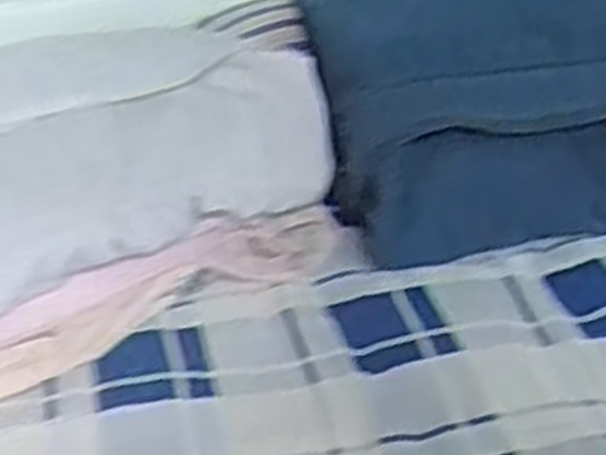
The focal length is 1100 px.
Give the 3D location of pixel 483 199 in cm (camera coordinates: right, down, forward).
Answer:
(12.4, -1.9, 75.3)

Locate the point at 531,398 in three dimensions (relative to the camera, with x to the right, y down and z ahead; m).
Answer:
(0.132, 0.099, 0.633)

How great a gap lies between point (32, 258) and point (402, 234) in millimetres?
243

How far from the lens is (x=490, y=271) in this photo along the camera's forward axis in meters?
0.741

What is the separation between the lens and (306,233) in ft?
2.491

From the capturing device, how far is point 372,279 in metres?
0.737

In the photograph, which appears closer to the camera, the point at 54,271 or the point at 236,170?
the point at 54,271

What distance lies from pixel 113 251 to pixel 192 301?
78mm

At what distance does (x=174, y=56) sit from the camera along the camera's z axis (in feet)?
2.413

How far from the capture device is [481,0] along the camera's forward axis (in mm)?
832

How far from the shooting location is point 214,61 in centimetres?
74.4

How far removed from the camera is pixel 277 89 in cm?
75.7

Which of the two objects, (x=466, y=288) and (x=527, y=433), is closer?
(x=527, y=433)

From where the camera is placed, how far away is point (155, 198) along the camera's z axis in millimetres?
686

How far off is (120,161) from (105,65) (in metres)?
0.068

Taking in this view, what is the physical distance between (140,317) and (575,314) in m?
0.279

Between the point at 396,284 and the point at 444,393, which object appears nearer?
the point at 444,393

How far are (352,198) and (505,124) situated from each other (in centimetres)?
11.7

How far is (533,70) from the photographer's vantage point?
78.7 cm

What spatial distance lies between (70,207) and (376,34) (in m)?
0.288

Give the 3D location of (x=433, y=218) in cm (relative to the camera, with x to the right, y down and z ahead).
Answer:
(8.9, -0.6, 74.5)
